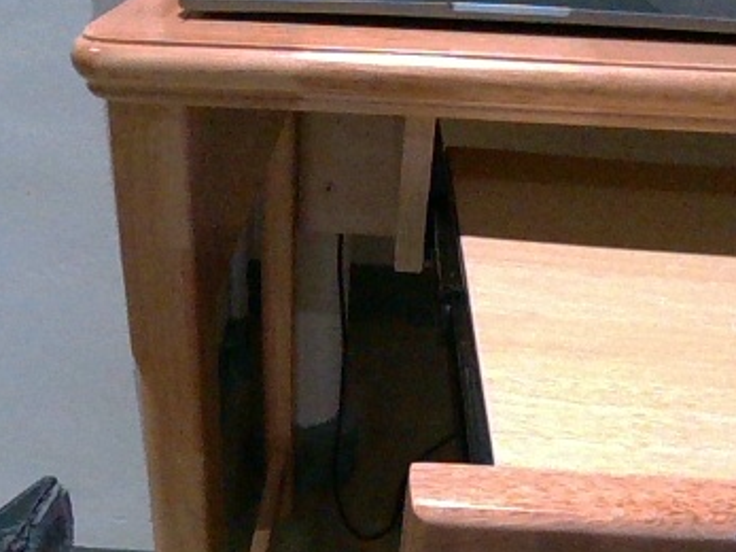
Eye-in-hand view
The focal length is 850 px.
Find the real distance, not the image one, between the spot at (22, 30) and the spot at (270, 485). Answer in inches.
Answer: 23.6 in.
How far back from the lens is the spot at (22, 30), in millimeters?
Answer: 641 mm.
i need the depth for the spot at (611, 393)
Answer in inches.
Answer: 11.2 in.
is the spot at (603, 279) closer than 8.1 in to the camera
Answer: No.
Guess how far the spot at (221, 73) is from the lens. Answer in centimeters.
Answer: 34.7 cm.
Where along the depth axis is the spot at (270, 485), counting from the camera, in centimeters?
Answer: 102.1 cm.
